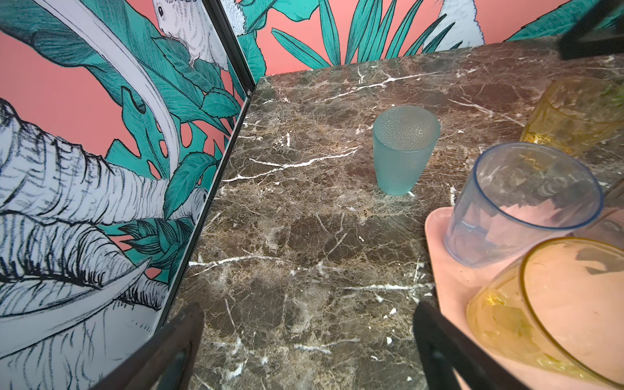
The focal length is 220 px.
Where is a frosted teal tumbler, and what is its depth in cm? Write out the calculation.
Position in the image: (406, 127)
Opposite edges: (406, 105), (406, 193)
Apparent size = 193 - 105 = 88 px
Real size ≈ 12.3 cm
Depth = focal length × real size / apparent size = 220 × 12.3 / 88 = 30.8 cm
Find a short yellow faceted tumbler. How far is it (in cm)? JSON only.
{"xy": [521, 306], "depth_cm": 14.9}
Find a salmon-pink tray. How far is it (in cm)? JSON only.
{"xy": [460, 280], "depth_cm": 27.6}
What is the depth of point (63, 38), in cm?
26.1
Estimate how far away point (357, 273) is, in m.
0.31
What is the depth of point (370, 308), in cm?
28.4
